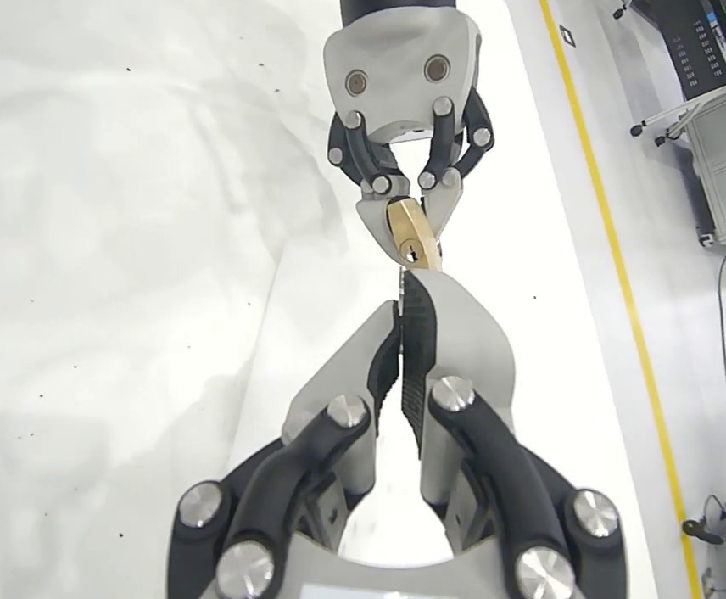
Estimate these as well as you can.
Quick one: depth of the padlock at 415,243? Report lengths in inches.
=> 7.7 inches.
Quick one: depth of the spot at pixel 586,256? Report lengths in inches.
=> 68.3 inches.
Quick one: depth of the spot at pixel 717,526? Report lengths in inches.
=> 62.7 inches.
